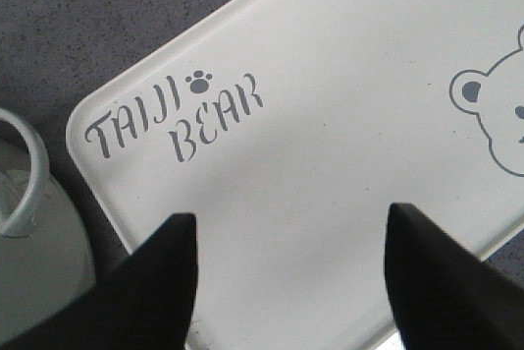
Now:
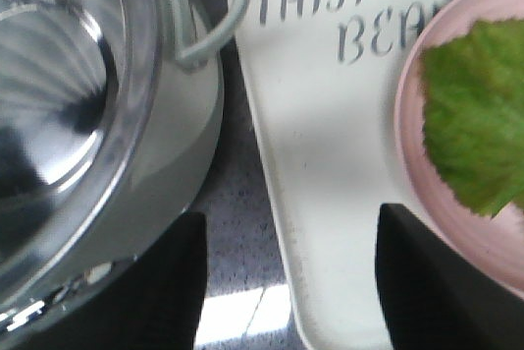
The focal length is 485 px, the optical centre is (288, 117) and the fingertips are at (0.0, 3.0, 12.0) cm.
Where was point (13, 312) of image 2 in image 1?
out of view
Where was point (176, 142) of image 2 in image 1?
[51, 296]
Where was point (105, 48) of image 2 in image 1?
out of view
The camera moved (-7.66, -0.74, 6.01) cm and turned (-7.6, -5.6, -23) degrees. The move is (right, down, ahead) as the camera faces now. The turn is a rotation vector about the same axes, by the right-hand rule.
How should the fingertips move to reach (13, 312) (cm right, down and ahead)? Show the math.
Match in image 1: out of view, so can't triangulate
Depth by eye ≈ 18.3 cm
Right of the camera ≈ -10.3 cm
Down from the camera ≈ 7.2 cm
Offset = (right, down, depth) − fingertips = (-10.3, 7.2, 18.3) − (0.0, 3.0, 12.0) = (-10.3, 4.2, 6.3) cm
Between the fingers? no
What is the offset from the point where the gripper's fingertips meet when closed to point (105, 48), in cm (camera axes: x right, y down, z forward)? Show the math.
Match in image 1: out of view, so can't triangulate
Depth by eye ≈ 29.3 cm
Right of the camera = (x − centre x) × depth ÷ focal length = (105 − 288) × 29.3 ÷ 485 = -11.1 cm
Down from the camera = (y − centre y) × depth ÷ focal length = (48 − 117) × 29.3 ÷ 485 = -4.2 cm
Offset = (right, down, depth) − fingertips = (-11.1, -4.2, 29.3) − (0.0, 3.0, 12.0) = (-11.1, -7.2, 17.3) cm
Between the fingers? no
